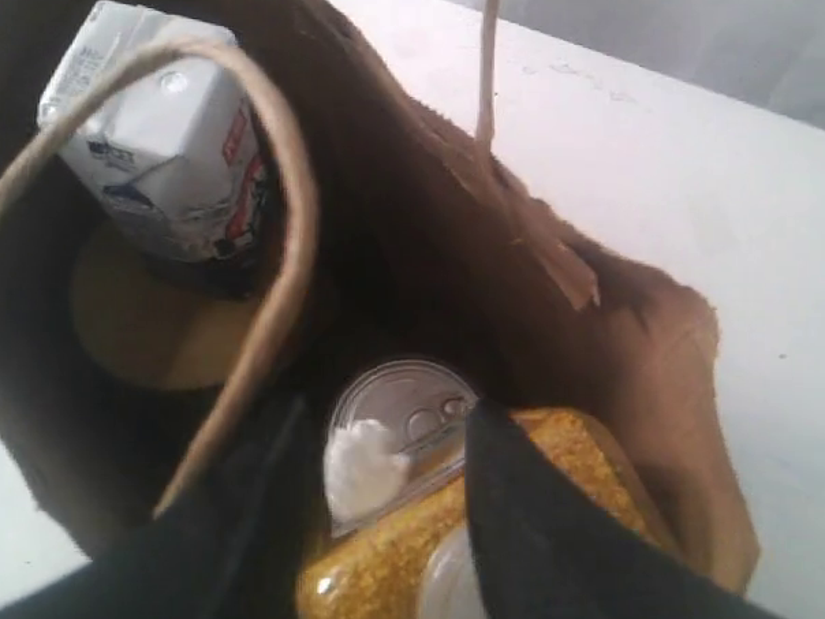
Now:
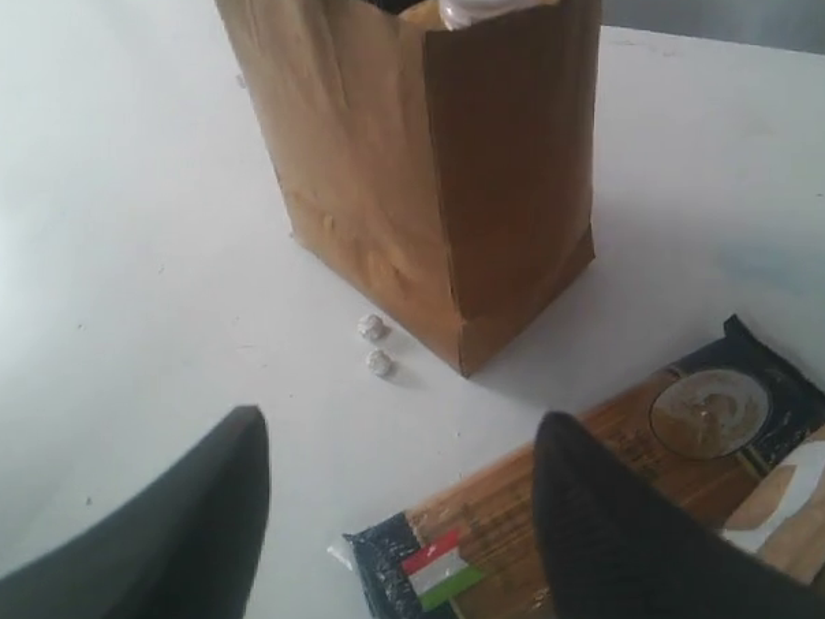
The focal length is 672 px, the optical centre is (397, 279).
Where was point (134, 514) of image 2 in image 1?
on the gripper
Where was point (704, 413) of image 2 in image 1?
out of view
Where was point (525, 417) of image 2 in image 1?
moved
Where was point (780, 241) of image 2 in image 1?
[762, 449]
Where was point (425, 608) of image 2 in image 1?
out of view
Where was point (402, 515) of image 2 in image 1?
out of view
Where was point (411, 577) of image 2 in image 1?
out of view
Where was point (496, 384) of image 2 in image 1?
out of view
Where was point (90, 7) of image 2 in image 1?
out of view
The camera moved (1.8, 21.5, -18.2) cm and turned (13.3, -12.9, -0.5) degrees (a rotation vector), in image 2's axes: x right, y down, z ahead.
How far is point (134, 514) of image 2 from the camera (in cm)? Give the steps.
Match in image 1: it moves with the camera, so can't triangulate
Estimated depth ~ 7.8 cm
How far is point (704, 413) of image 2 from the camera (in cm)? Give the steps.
Match in image 1: out of view, so can't triangulate
Estimated depth ~ 40.5 cm
